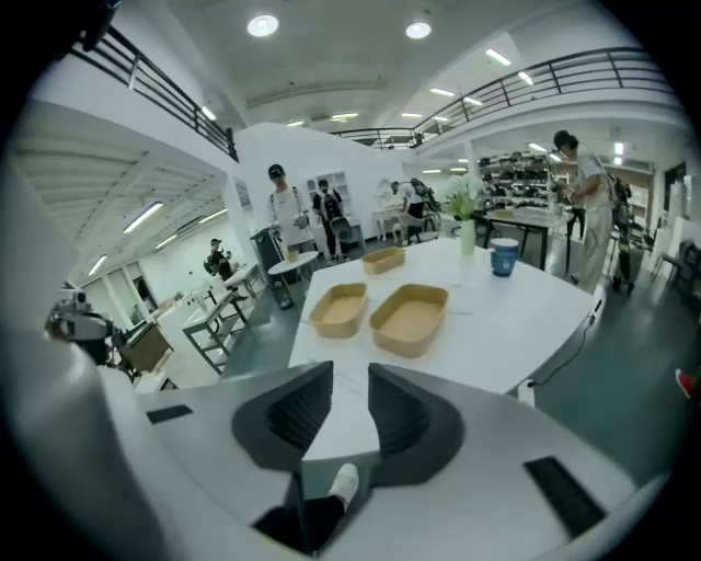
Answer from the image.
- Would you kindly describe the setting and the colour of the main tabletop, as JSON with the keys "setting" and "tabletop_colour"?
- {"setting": "large indoor workspace", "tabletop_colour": "white"}
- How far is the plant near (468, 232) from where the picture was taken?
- Approx. 50cm.
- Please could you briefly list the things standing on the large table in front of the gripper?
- Tan containers, a blue cup, and a vase with a plant.
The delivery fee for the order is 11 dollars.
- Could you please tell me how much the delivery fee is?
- 11 dollars
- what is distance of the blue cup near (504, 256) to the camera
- Approx. 33cm.
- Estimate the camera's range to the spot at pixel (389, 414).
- Approx. 8cm.
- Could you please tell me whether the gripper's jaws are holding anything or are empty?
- They are empty.
